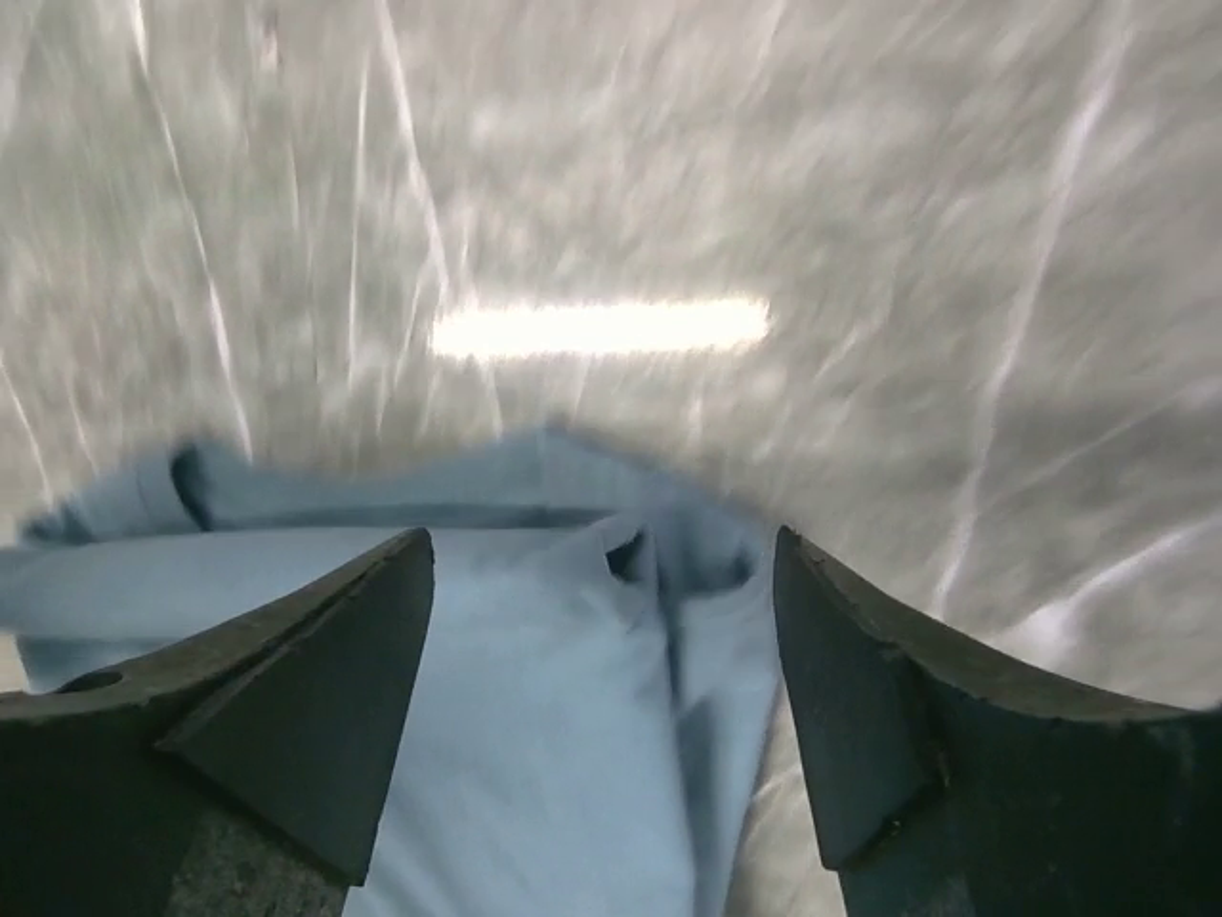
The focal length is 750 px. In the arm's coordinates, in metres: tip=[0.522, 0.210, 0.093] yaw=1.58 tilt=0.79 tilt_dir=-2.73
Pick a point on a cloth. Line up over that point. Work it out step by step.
Cloth: pixel (583, 746)
Spot straight below the gripper: (705, 480)
Gap right in the image ≈ -0.034 m
Gap up in the image ≈ -0.084 m
Image right, in the arm's axes = (cos(yaw), sin(yaw)) = (cos(1.58), sin(1.58)) = (-0.009, 1.000)
Image up, in the arm's axes = (-sin(yaw), cos(yaw)) = (-1.000, -0.009)
Move = gap right × image right + gap up × image up = -0.034 × (-0.009, 1.000) + (-0.084) × (-1.000, -0.009) = (0.084, -0.033) m
Goal = tip + move = (0.522, 0.210) + (0.084, -0.033) = (0.606, 0.177) m
Length of the move = √(0.084² + (-0.033)²) = 0.090 m
Lined up before the move (within 0.02 m)? 0.090 ≥ 0.02, so no
